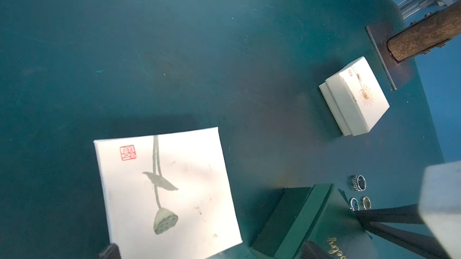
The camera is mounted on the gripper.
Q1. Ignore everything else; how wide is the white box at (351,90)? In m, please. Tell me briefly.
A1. I'd estimate 0.08 m.

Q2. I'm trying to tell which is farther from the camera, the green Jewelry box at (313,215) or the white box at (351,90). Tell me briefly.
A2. The white box is farther.

